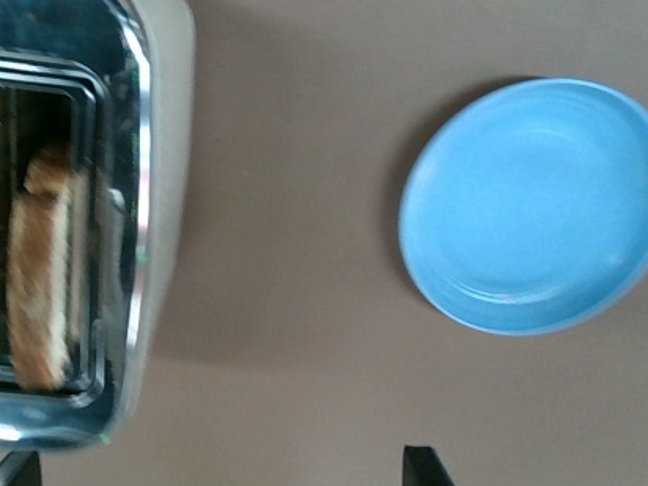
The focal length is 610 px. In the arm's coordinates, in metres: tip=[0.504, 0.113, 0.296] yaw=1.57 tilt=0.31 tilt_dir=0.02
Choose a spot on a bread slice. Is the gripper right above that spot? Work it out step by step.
Bread slice: pixel (41, 208)
Where the gripper would land: (247, 154)
Gap right in the picture ≈ -0.076 m
Gap up in the picture ≈ 0.037 m, after correcting for the viewing angle (in raw pixels, the point is below the landing spot)
Picture right, in the arm's axes = (cos(yaw), sin(yaw)) = (cos(1.57), sin(1.57)) = (0.001, 1.000)
Picture up, in the arm's axes = (-sin(yaw), cos(yaw)) = (-1.000, 0.001)
Move = gap right × picture right + gap up × picture up = -0.076 × (0.001, 1.000) + 0.037 × (-1.000, 0.001) = (-0.037, -0.076) m
New position = tip + move = (0.504, 0.113) + (-0.037, -0.076) = (0.467, 0.037) m
Distance to move = √((-0.037)² + (-0.076)²) = 0.085 m
Lined up (within 0.02 m)? 0.085 ≥ 0.02, so no
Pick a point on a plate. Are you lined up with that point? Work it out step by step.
Plate: pixel (540, 198)
Where the gripper would land: (247, 154)
Gap right in the picture ≈ 0.218 m
Gap up in the picture ≈ -0.037 m
Picture right, in the arm's axes = (cos(yaw), sin(yaw)) = (cos(1.57), sin(1.57)) = (0.001, 1.000)
Picture up, in the arm's axes = (-sin(yaw), cos(yaw)) = (-1.000, 0.001)
Move = gap right × picture right + gap up × picture up = 0.218 × (0.001, 1.000) + (-0.037) × (-1.000, 0.001) = (0.037, 0.218) m
New position = tip + move = (0.504, 0.113) + (0.037, 0.218) = (0.541, 0.331) m
Distance to move = √(0.037² + 0.218²) = 0.221 m
Lined up (within 0.02 m)? 0.221 ≥ 0.02, so no
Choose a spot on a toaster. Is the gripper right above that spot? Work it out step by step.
Toaster: pixel (30, 35)
Where the gripper would land: (247, 154)
Gap right in the picture ≈ -0.078 m
Gap up in the picture ≈ 0.101 m
Picture right, in the arm's axes = (cos(yaw), sin(yaw)) = (cos(1.57), sin(1.57)) = (0.001, 1.000)
Picture up, in the arm's axes = (-sin(yaw), cos(yaw)) = (-1.000, 0.001)
Move = gap right × picture right + gap up × picture up = -0.078 × (0.001, 1.000) + 0.101 × (-1.000, 0.001) = (-0.101, -0.078) m
New position = tip + move = (0.504, 0.113) + (-0.101, -0.078) = (0.403, 0.035) m
Distance to move = √((-0.101)² + (-0.078)²) = 0.128 m
Lined up (within 0.02 m)? 0.128 ≥ 0.02, so no
